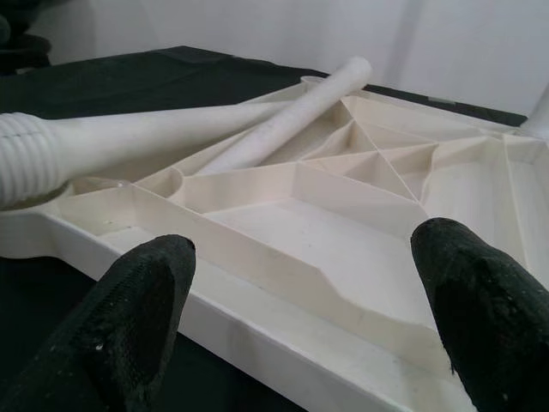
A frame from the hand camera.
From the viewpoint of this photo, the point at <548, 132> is 37.1 centimeters away.
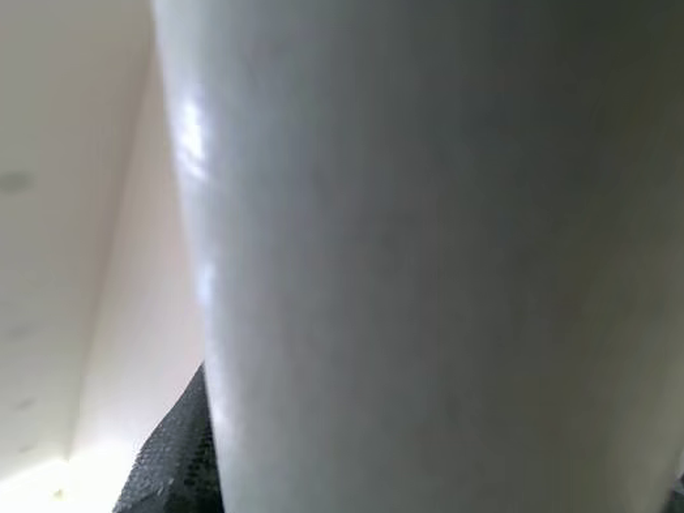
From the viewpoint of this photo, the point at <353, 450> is 5.7 centimeters away.
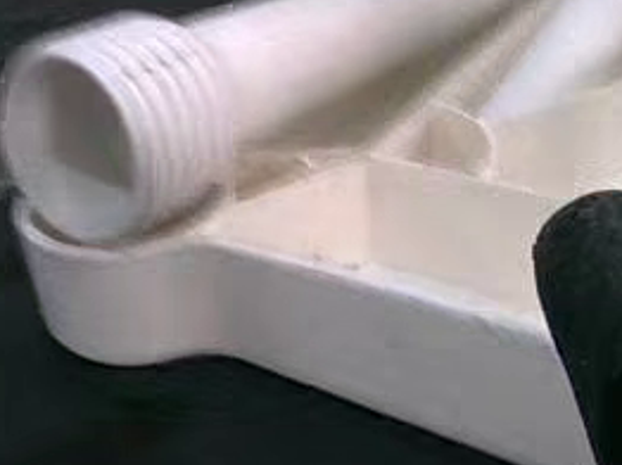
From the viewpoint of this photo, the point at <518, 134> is 26.0 centimeters away.
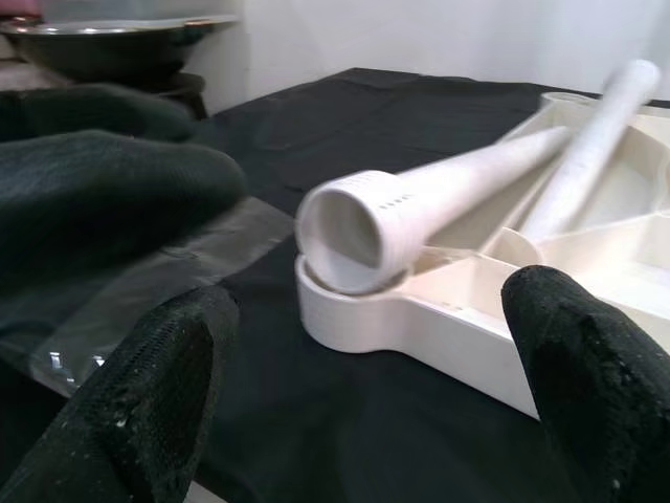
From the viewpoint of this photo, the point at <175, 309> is 8.0 centimeters away.
